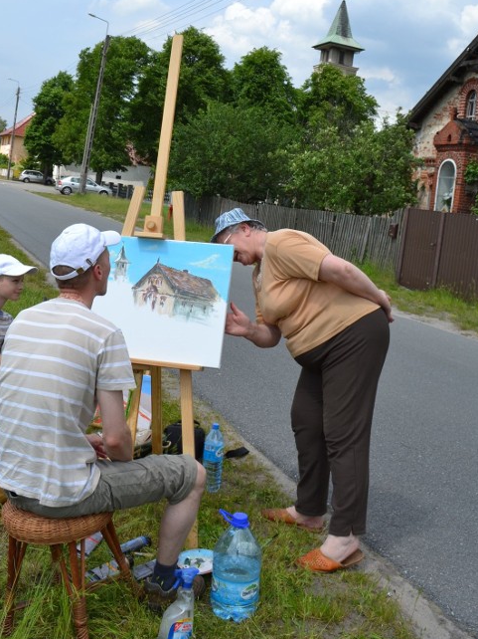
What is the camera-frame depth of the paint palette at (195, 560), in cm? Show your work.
Edge pixels: (177, 561), (213, 561)
Physical span across the view ≈ 16.6 cm
Apparent span = 213 − 177 = 36 px
Focal length ≈ 720 px
Distance from the camera = focal length × physical span ÷ apparent span = 720 × 16.6 ÷ 36 = 332.0 cm
